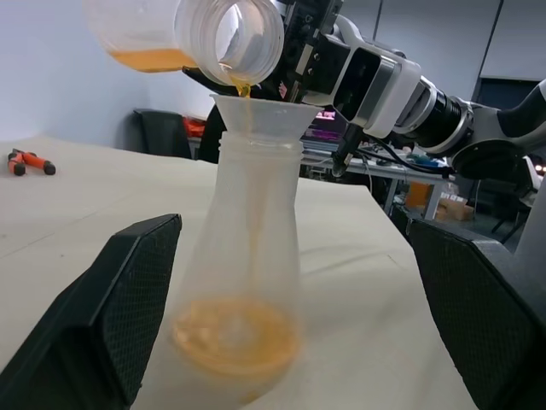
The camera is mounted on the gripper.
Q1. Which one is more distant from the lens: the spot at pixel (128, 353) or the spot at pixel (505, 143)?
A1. spot at pixel (505, 143)

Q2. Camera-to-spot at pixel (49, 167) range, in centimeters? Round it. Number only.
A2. 55

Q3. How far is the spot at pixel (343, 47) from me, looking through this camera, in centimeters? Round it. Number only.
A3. 22

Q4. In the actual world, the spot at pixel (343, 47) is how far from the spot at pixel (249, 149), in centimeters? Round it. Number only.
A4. 11

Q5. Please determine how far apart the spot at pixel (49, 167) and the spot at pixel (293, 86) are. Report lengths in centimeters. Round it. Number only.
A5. 50

